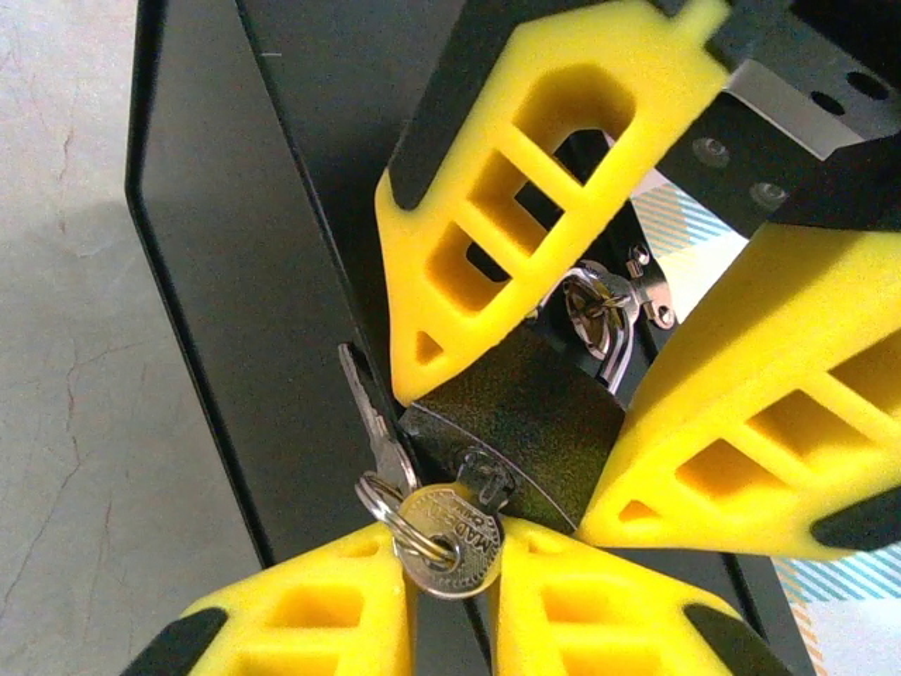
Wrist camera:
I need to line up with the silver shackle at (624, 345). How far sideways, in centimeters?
Right: 4.5 cm.

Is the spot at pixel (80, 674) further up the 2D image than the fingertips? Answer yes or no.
No.

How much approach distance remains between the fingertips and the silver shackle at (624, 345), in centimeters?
6.1 cm.

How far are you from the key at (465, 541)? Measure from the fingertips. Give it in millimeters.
13 mm.

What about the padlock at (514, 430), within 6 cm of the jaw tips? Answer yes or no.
Yes.

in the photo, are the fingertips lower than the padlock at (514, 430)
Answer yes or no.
Yes.

